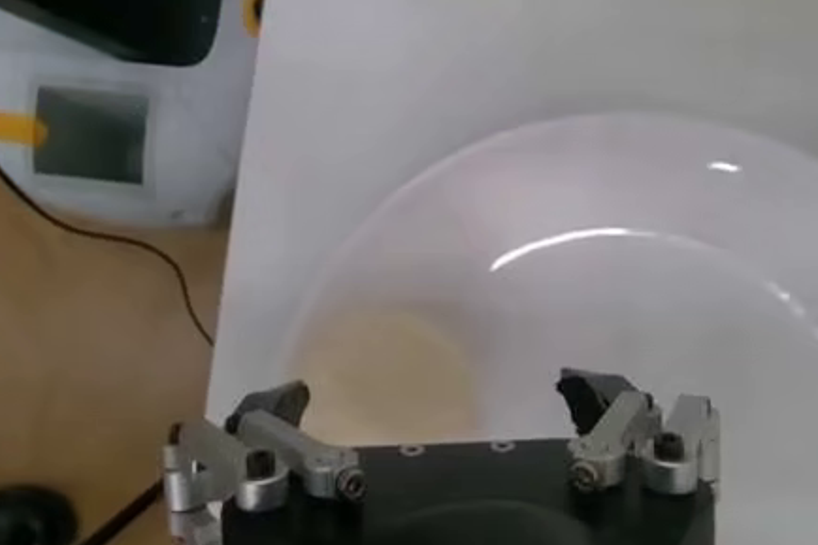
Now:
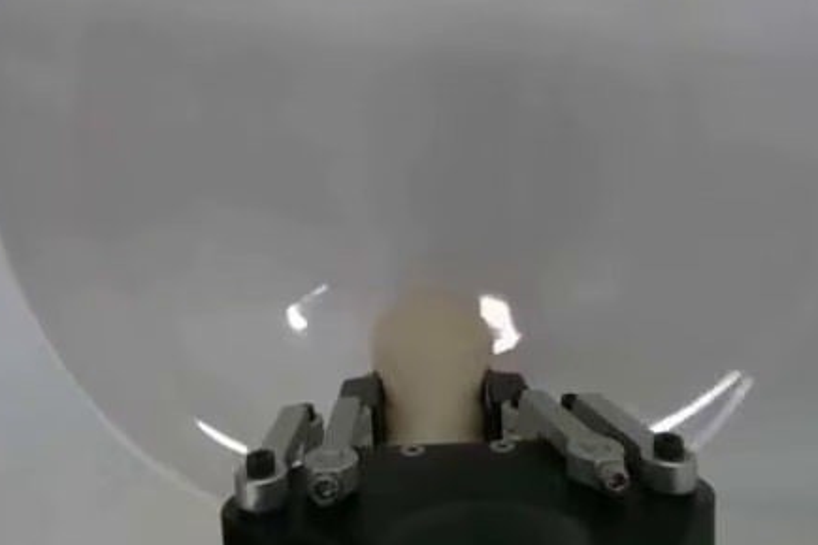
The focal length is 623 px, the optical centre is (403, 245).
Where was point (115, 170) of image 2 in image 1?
hidden
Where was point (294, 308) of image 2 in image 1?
out of view
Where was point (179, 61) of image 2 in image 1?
[396, 419]
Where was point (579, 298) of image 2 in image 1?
out of view
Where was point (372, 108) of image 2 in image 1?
hidden
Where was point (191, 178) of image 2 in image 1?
hidden
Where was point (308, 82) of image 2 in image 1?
[500, 433]
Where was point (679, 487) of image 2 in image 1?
on the gripper
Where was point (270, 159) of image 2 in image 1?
hidden
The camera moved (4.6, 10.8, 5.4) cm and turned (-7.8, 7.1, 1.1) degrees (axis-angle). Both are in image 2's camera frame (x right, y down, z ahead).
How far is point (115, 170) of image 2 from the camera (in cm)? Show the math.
Match in image 1: hidden, so can't triangulate
Depth by eye ≈ 23.1 cm
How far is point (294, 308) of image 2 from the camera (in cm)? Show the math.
Match in image 1: out of view, so can't triangulate
Depth by eye ≈ 24.3 cm
